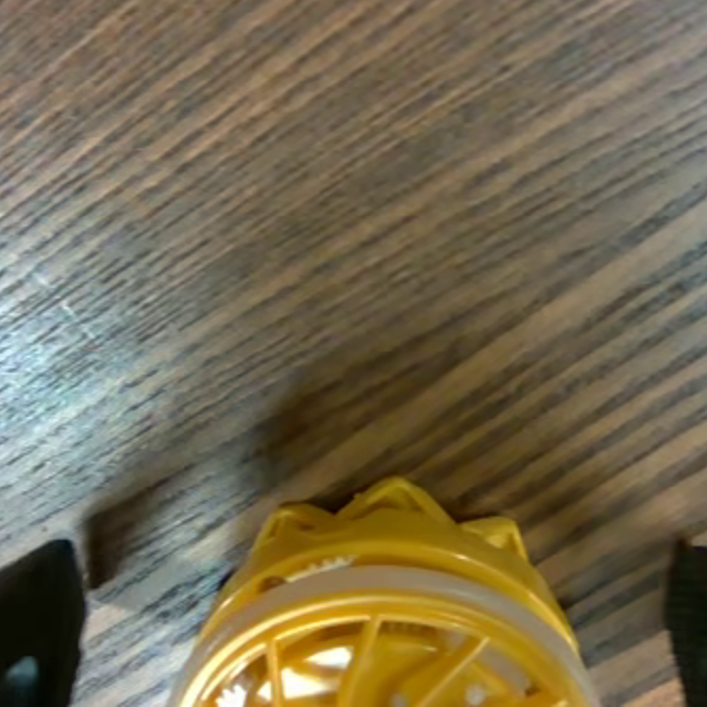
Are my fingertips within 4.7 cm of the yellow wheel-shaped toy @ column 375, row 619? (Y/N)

Y

